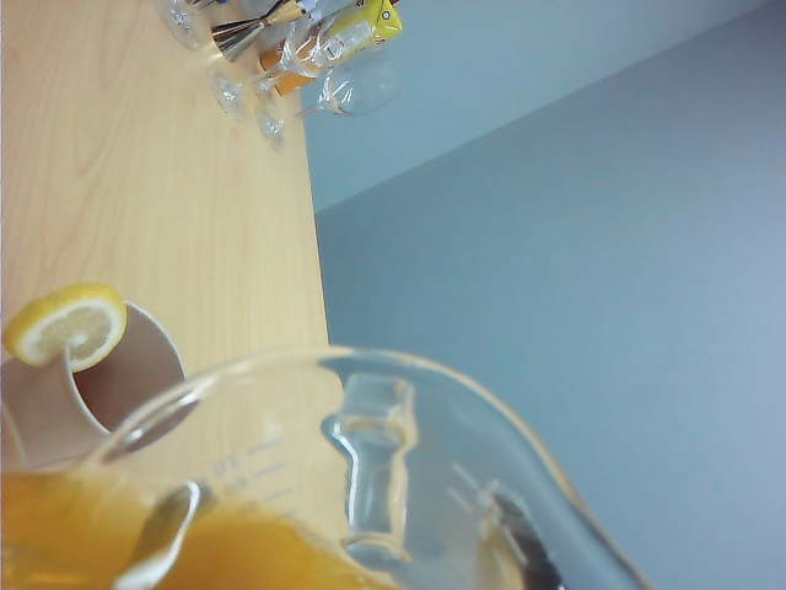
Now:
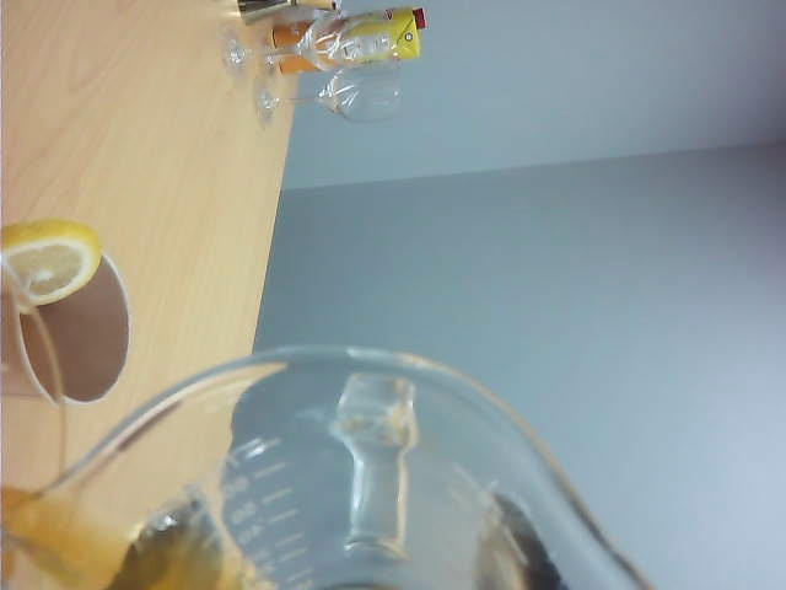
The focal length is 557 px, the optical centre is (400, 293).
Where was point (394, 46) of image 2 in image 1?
[374, 28]
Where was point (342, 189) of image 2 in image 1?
[381, 188]
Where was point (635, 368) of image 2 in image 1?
[733, 266]
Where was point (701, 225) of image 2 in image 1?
[759, 96]
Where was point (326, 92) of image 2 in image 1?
[323, 97]
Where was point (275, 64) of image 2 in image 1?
[271, 88]
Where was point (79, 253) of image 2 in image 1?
[102, 311]
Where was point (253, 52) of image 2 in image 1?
[245, 84]
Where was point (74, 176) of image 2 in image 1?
[108, 249]
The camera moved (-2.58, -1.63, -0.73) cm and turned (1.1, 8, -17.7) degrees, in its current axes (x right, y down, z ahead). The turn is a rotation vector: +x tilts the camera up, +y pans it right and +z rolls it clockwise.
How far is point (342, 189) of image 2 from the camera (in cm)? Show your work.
Same point in image 1: (381, 188)
Lens distortion: small
Corrected for the turn = (381, 188) rotated by (-1.1, -8, 17.7) degrees = (335, 185)
Disparity in x = 335 − 342 = -7 px, too small to triangulate
Depth ≈ 227.9 cm
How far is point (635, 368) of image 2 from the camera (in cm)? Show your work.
Same point in image 1: (733, 266)
Lens distortion: small
Corrected for the turn = (733, 266) rotated by (-1.1, -8, 17.7) degrees = (628, 362)
Disparity in x = 628 − 635 = -7 px, too small to triangulate
Depth ≈ 160.4 cm
